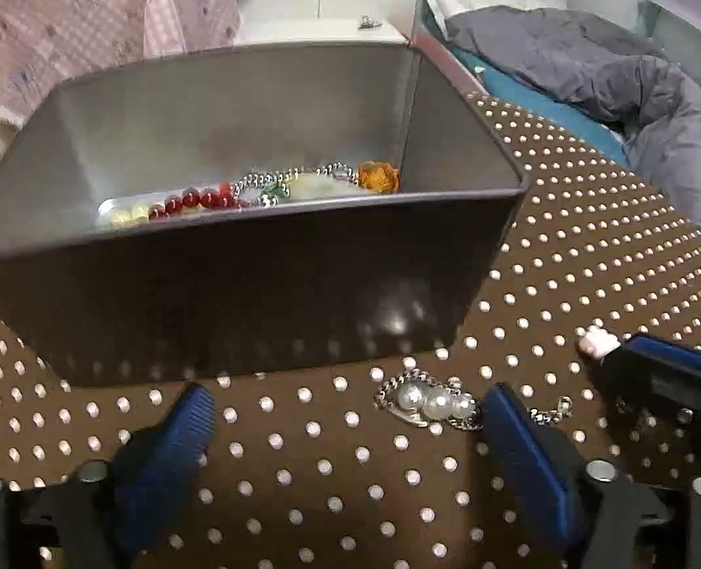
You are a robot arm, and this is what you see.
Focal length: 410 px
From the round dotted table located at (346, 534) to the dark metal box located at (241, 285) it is 73 mm.
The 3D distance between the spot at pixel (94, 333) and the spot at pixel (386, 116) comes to 136 mm.
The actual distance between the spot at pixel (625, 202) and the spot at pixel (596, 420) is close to 151 mm.
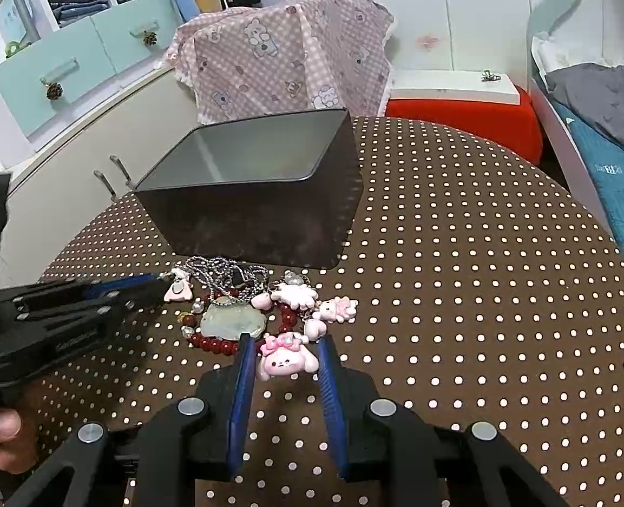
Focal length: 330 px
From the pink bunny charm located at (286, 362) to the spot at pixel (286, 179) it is 93 mm.
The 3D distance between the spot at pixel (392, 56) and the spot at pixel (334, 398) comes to 1676 mm.
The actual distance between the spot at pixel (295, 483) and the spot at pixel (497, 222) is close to 201 mm.
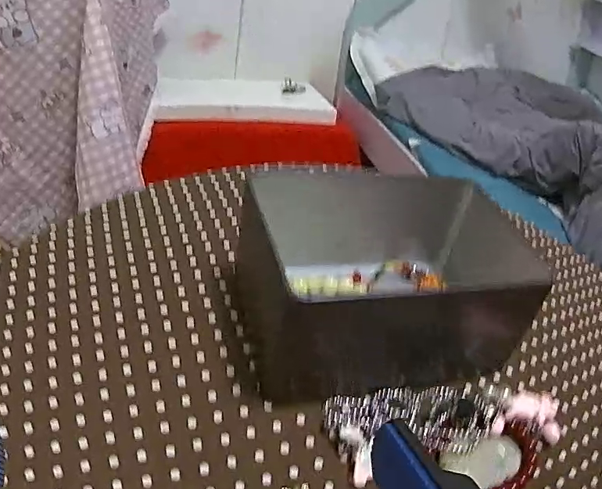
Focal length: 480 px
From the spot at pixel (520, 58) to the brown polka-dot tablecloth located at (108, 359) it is 2131 mm.
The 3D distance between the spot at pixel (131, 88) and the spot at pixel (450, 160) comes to 857 mm.
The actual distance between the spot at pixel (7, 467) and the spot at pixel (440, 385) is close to 211 mm.
